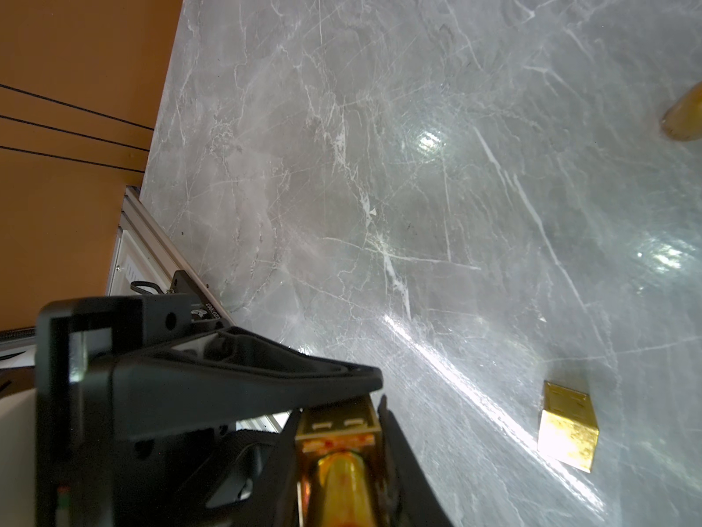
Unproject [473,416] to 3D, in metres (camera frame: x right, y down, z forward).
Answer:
(0.086, 0.100, 0.214)

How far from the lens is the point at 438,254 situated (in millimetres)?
221

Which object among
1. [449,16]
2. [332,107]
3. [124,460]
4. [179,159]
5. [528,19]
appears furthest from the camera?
[179,159]

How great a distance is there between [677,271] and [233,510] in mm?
226

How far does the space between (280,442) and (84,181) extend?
0.554 meters

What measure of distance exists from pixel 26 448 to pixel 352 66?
284 millimetres

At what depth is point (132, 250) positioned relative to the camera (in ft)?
1.582

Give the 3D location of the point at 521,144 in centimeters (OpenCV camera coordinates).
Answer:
(10.9, -7.1, 19.0)

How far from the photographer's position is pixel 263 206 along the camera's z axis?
0.318 m

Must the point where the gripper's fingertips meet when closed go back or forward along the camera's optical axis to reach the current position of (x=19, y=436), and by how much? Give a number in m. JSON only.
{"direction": "back", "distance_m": 0.018}

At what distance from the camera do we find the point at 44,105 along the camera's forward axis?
365mm

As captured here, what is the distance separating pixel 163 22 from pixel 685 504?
0.660m

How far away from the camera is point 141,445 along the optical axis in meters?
0.091

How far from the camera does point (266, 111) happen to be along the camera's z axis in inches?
12.16

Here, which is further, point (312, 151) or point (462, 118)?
point (312, 151)

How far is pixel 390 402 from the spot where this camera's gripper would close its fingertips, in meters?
0.166

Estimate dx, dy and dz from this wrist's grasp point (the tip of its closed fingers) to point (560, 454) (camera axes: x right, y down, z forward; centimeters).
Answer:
(11.1, 4.4, 6.3)

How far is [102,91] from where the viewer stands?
397 millimetres

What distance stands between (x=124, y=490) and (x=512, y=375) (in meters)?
0.207

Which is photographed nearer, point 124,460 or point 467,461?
point 124,460

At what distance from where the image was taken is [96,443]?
8.1 cm

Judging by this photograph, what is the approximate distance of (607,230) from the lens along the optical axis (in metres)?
0.171

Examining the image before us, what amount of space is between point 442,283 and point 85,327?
199mm

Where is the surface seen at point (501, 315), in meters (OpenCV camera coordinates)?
(0.101, 0.032, 0.201)

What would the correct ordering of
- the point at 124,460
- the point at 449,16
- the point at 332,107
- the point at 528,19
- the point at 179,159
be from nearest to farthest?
the point at 124,460 < the point at 528,19 < the point at 449,16 < the point at 332,107 < the point at 179,159

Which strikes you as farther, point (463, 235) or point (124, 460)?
point (463, 235)

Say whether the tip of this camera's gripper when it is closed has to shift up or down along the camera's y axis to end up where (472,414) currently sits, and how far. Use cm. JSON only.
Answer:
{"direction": "down", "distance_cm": 5.1}
